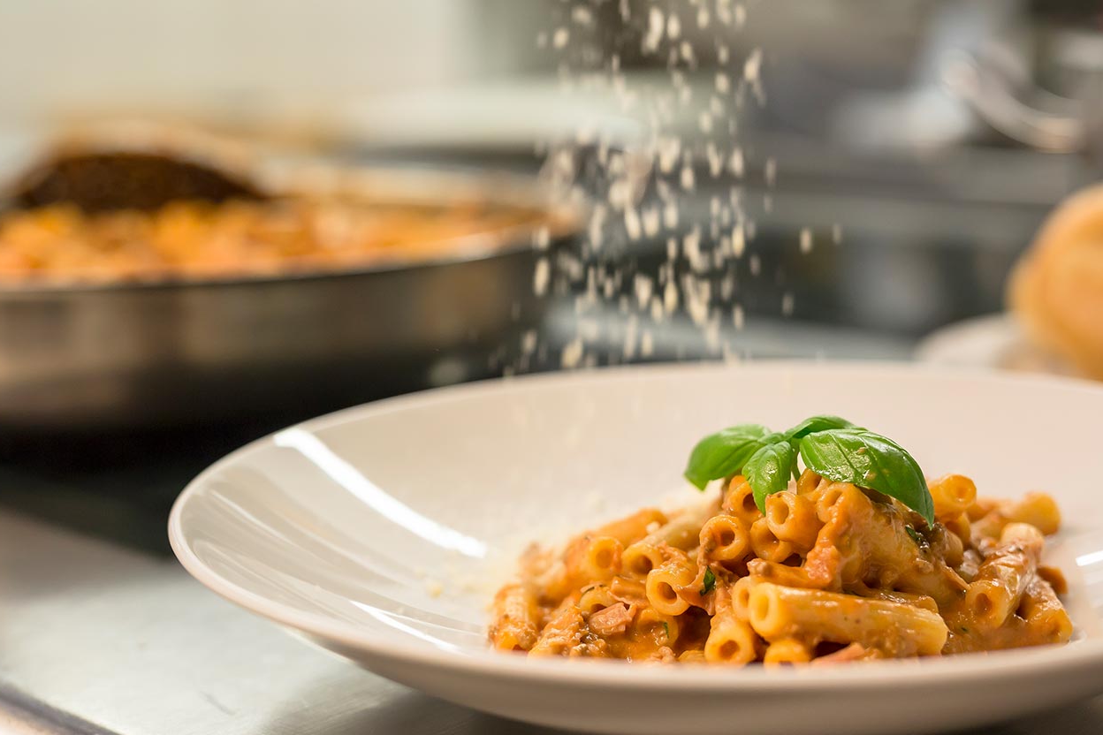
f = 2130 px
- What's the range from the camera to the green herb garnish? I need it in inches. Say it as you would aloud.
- twenty inches
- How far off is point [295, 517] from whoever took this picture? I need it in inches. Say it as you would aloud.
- twenty-three inches
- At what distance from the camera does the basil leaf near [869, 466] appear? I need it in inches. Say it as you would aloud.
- twenty inches
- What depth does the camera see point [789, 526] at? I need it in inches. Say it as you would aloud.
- twenty inches
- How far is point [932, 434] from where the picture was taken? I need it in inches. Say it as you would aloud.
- twenty-four inches
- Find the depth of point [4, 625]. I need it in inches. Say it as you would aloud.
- twenty-six inches
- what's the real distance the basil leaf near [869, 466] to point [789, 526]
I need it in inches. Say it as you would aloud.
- one inch
